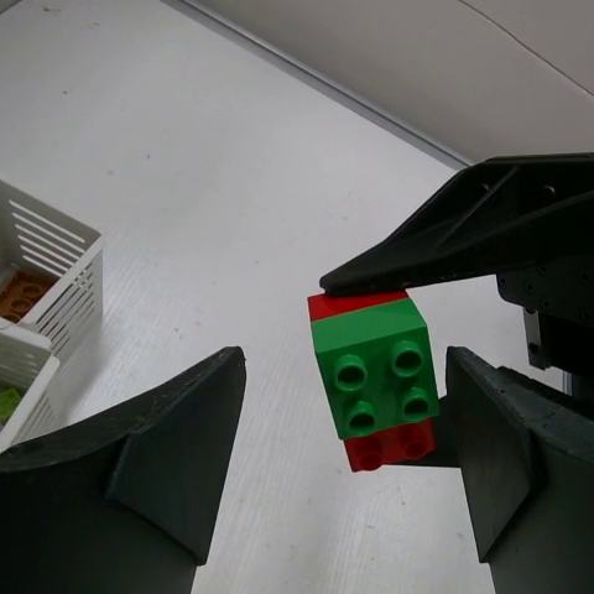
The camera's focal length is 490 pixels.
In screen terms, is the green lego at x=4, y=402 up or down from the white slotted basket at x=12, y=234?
Down.

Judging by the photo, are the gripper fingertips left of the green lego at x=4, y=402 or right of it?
Right.

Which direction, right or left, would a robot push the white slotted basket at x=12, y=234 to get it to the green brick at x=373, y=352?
Right.

